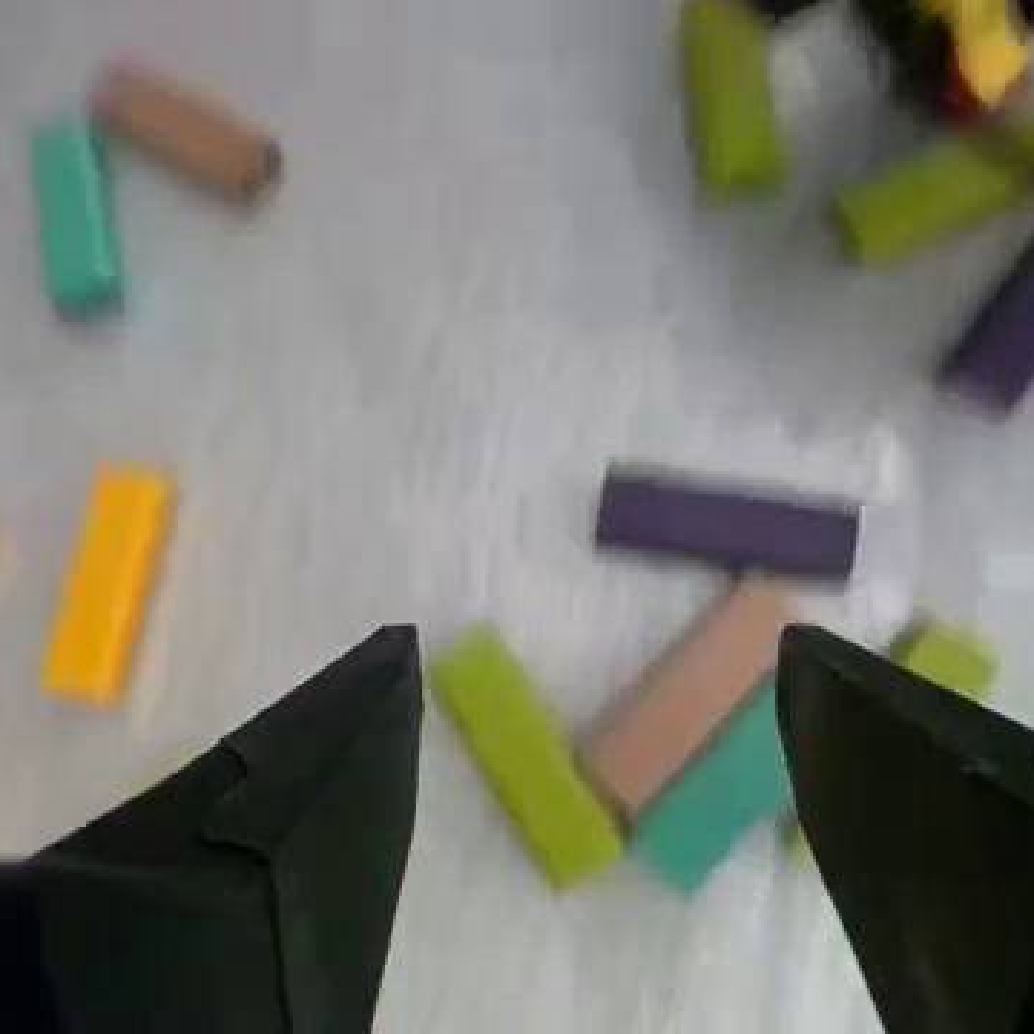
- To help a person at the camera spot the green block at x=483, y=687, should I tell them it's left or right of the purple block at x=1032, y=311?
A: left B: right
- A
- Listing them left to right as the camera sees them, which should I name first, the green block at x=483, y=687 or the purple block at x=1032, y=311?
A: the purple block B: the green block
- B
